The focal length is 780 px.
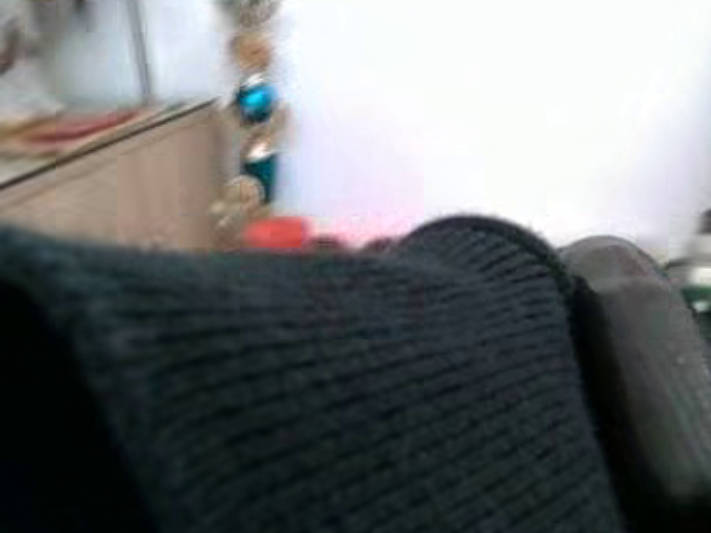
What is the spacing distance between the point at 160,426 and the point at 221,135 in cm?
119.9

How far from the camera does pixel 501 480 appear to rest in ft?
0.216

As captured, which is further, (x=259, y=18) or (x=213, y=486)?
(x=259, y=18)

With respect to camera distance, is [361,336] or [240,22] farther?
[240,22]

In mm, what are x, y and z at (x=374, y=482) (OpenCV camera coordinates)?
(2, 19, 67)

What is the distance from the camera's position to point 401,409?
68 mm

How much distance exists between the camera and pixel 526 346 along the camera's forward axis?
0.064 metres

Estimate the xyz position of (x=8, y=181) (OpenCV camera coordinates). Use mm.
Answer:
(-382, -94, 897)

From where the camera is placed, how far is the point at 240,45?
114.1 cm

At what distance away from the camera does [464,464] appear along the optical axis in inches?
2.62

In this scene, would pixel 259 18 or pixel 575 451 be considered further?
pixel 259 18

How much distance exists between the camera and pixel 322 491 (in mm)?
66

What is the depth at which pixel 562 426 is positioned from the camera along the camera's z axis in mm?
64

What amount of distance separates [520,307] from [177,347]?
0.029 metres

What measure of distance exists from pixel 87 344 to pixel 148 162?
105.3 cm

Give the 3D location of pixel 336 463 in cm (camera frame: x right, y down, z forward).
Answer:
(-0.2, 1.7, 6.7)

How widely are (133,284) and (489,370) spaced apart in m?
0.031

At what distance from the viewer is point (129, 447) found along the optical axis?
0.201 feet

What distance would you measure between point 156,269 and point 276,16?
1110 mm

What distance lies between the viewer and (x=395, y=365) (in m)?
0.067

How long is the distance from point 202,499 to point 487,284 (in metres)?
0.029
